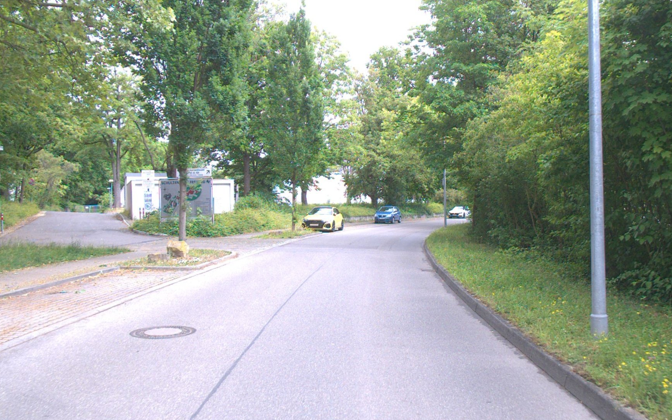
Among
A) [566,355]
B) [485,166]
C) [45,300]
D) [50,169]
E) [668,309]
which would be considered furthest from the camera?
[50,169]

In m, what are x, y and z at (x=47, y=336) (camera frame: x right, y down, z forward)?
(-3.41, 1.42, 7.48)

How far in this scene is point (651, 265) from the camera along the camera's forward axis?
9506mm

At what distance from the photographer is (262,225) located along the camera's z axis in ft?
118

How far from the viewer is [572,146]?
11582mm

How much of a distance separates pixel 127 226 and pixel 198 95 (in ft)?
71.0

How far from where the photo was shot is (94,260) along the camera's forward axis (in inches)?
670

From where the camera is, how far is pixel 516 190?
1894 centimetres

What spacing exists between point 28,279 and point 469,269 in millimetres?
8821

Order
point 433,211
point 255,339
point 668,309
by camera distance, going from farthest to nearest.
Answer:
point 433,211
point 668,309
point 255,339

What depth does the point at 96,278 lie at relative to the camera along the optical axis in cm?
1329

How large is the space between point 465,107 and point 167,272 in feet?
40.2

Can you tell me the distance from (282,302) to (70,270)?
20.4 ft

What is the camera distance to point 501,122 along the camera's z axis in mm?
16395

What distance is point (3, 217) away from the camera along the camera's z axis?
35.4 m

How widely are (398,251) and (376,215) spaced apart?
102 ft

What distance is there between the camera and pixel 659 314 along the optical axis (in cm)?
804

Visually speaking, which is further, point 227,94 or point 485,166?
point 485,166

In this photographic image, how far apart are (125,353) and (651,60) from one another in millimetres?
6899

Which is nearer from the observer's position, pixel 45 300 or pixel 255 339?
pixel 255 339

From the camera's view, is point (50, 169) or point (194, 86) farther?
point (50, 169)

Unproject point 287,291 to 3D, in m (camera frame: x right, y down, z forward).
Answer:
(-0.88, 1.43, 11.51)

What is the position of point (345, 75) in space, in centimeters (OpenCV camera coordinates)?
(82, -1092, 5277)
